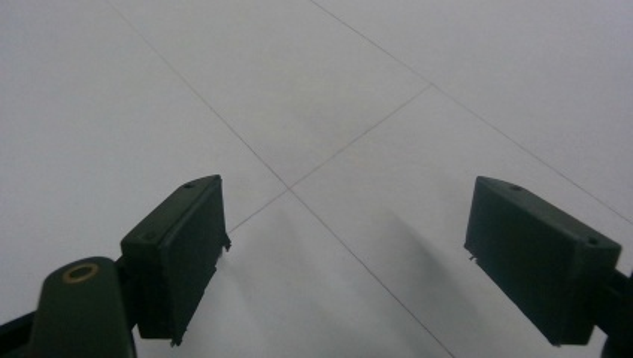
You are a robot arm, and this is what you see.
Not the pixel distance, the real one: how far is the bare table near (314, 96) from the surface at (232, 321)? 10.0 cm
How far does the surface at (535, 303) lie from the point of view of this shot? 7.0 cm
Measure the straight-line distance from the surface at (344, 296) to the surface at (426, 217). 4.4 cm
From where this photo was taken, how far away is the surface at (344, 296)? 10.6 cm
